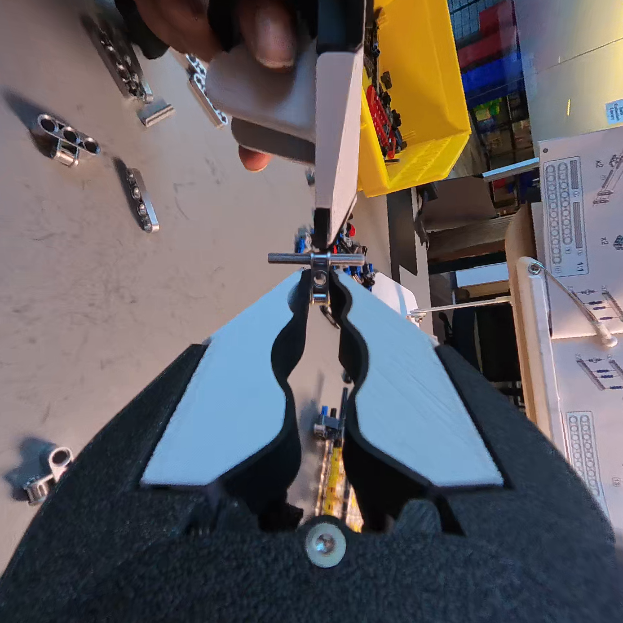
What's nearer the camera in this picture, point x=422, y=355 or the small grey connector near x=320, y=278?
Point x=422, y=355
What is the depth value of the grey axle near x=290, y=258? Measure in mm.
153 millimetres
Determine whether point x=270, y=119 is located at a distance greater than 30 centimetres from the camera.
No
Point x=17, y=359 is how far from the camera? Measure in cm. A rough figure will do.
14 centimetres
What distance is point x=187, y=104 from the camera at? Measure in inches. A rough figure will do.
9 inches
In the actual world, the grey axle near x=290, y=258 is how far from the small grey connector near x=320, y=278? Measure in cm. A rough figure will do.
2 centimetres
